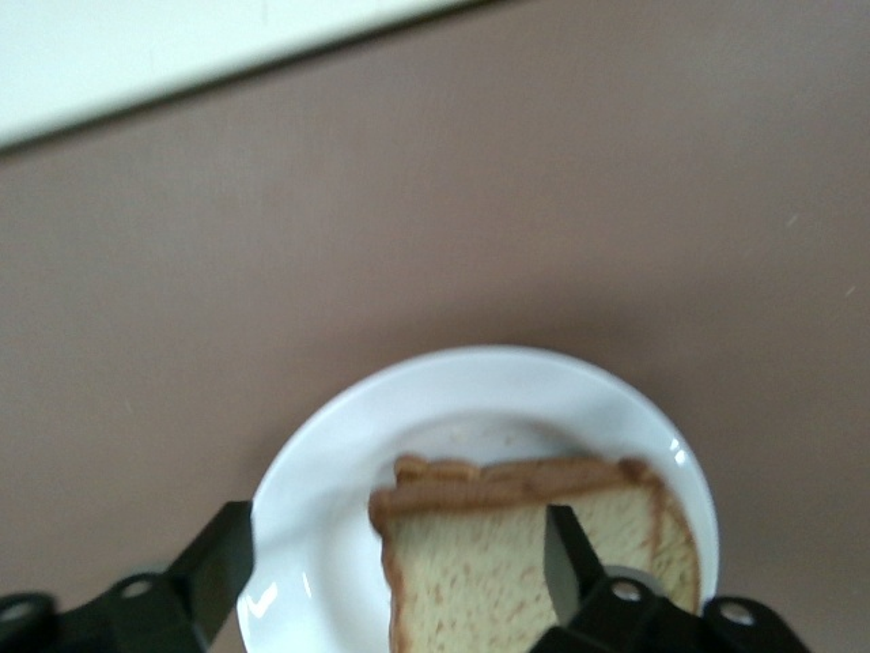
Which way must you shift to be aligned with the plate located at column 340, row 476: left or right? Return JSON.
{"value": "left"}
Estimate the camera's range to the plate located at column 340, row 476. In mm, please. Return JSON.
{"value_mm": 243}
